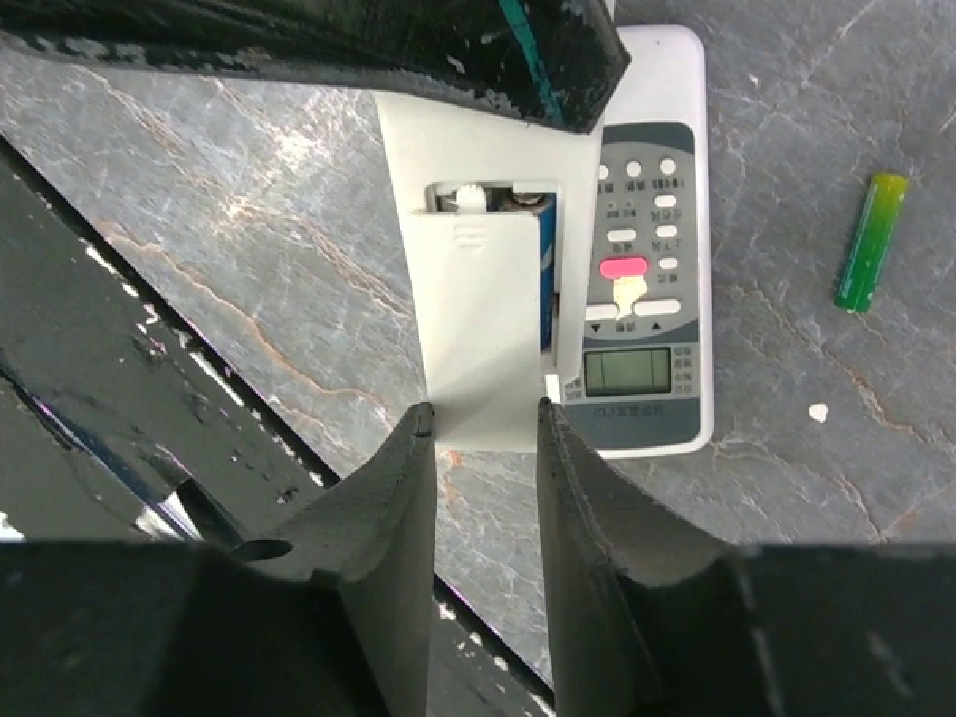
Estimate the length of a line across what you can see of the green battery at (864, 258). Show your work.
Actual size ≈ 4.2 cm
Endpoints: (848, 309), (892, 174)
Size in the image = √((892 − 848)² + (309 − 174)²) = 142 px
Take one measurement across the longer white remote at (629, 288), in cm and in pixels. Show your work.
Actual size ≈ 13.2 cm
Endpoints: (625, 29), (632, 456)
Size in the image = √((632 − 625)² + (456 − 29)²) = 427 px
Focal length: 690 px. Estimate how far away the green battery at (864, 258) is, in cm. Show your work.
Depth = focal length × actual size ÷ size in the image = 690 × 4.2 ÷ 142 = 20.4 cm
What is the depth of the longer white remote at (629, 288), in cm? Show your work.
Depth = focal length × actual size ÷ size in the image = 690 × 13.2 ÷ 427 = 21.3 cm
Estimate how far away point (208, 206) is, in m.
0.23
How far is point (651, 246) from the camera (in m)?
0.21
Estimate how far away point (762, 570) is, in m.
0.03
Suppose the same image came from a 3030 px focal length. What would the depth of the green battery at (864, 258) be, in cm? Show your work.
Depth = focal length × actual size ÷ size in the image = 3030 × 4.2 ÷ 142 = 89.6 cm
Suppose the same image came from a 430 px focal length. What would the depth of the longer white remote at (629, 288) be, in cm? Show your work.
Depth = focal length × actual size ÷ size in the image = 430 × 13.2 ÷ 427 = 13.3 cm
